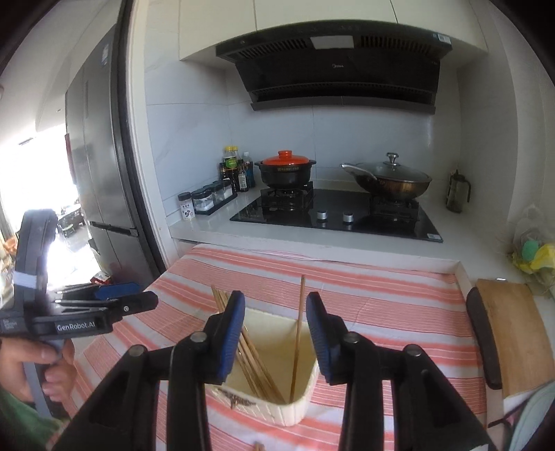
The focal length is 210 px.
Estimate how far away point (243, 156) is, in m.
1.080
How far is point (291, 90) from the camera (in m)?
0.795
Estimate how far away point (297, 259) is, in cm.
61.5
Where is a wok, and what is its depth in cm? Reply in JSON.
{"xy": [392, 180], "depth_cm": 57.6}
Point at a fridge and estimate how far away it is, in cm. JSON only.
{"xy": [122, 241], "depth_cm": 94.0}
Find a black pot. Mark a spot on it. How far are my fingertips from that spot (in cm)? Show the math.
Where the fingertips would meet: pixel (275, 298), depth ≈ 12.9 cm
Black pot: pixel (291, 176), depth ≈ 77.8 cm
Forward = object depth - fingertip depth = 77.8 - 12.9 = 64.9 cm
Right of the fingertips ≈ 6.7 cm
Down from the fingertips ≈ -27.7 cm
Straight-line distance = √(forward² + right² + down²) = √(64.9² + 6.7² + (-27.7)²) = 70.9 cm
